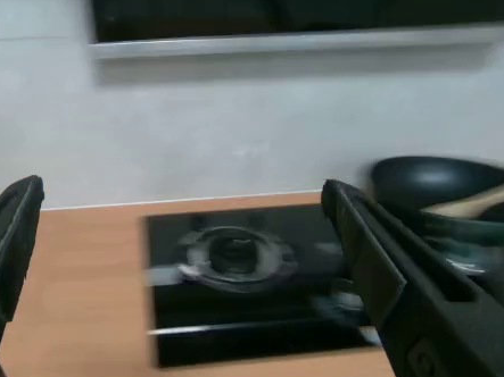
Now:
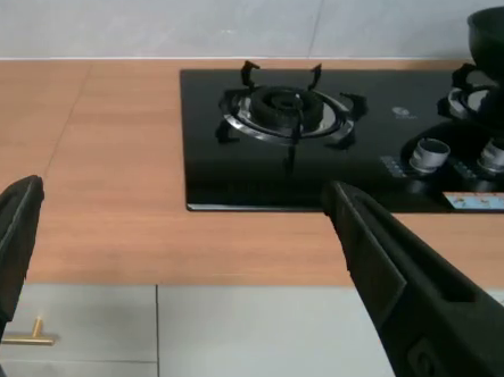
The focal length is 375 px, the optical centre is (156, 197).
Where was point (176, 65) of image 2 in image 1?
[137, 211]
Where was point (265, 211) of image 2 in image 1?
[222, 364]
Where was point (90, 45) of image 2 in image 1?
[61, 198]
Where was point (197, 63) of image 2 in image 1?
[155, 211]
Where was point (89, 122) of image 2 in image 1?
[64, 283]
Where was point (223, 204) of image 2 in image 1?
[186, 362]
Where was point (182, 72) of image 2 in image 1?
[143, 223]
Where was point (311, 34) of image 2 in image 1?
[248, 177]
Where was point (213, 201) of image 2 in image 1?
[177, 359]
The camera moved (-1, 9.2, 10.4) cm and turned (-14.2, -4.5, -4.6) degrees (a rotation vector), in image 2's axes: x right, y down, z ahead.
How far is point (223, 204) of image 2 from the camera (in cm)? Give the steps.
In image 1: (186, 362)
Lens distortion: small
Without the rotation = (186, 362) rotated by (14.2, 4.5, 4.6) degrees = (204, 264)
Shift in y = 264 - 204 = 60 px
Pixels from centre = 264 - 197 = 67 px
Depth = (focal length * move down - pixels from centre * move ahead) / shift = (375 * 9.2 - 67 * 10.4) / 60 = (3450 - 696.8) / 60 = 2753.2 / 60 = 45.9 cm
